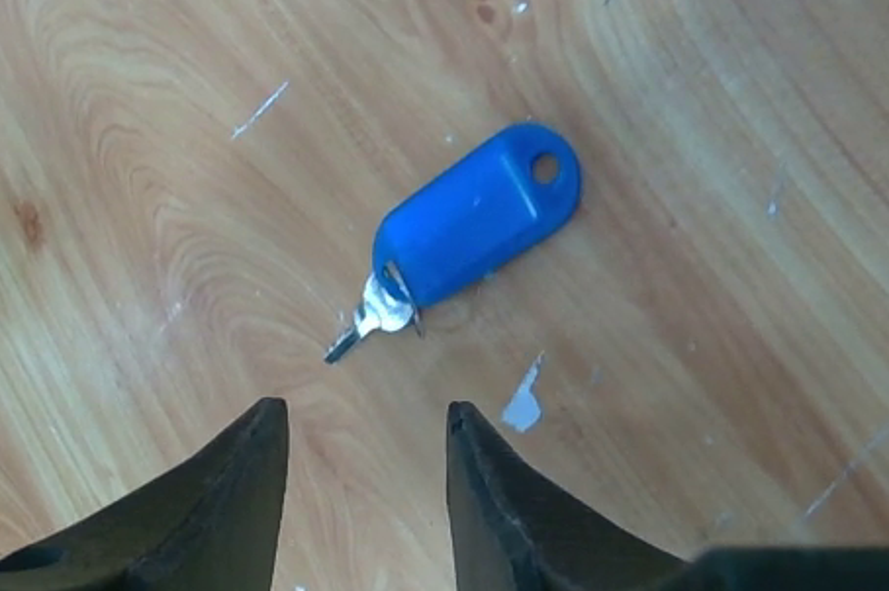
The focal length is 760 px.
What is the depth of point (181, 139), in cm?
20.0
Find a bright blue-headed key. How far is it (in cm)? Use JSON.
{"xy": [472, 220], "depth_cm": 15.0}
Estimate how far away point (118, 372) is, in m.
0.230
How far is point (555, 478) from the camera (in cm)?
15.6
